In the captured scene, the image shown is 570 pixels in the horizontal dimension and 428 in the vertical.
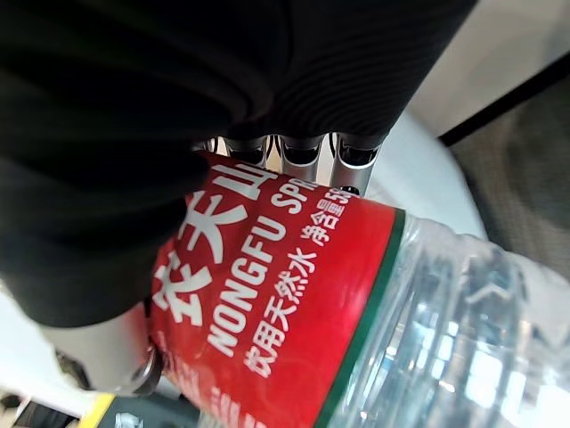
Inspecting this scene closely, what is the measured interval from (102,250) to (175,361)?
4.7cm

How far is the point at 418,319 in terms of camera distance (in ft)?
0.23

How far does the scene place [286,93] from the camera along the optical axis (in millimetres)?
62

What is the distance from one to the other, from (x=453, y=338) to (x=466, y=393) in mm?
12

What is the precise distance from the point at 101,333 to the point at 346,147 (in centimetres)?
10.1

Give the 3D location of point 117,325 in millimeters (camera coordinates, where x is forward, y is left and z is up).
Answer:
(66, 39, -25)

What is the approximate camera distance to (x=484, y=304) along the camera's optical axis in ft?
0.23

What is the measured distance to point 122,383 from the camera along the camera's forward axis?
0.256 ft

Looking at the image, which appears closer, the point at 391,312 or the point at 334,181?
the point at 391,312

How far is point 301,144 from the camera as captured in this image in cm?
11.7

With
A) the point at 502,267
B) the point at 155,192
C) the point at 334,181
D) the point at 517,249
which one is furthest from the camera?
the point at 517,249

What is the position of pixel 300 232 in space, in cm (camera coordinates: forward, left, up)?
(7.6, -0.7, -0.2)

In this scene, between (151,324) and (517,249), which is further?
(517,249)

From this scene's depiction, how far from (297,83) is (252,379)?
73 millimetres

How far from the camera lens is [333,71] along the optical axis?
0.181 ft

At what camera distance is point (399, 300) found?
0.232 feet

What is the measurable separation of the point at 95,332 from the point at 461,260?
97 mm

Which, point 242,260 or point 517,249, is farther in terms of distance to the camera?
point 517,249

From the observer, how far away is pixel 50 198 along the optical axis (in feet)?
0.14

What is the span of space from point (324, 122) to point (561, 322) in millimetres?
80

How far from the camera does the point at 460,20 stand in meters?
0.05

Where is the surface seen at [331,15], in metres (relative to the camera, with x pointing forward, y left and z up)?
(0.044, -0.009, 0.035)

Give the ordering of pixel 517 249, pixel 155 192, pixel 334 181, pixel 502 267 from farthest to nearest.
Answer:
1. pixel 517 249
2. pixel 334 181
3. pixel 502 267
4. pixel 155 192
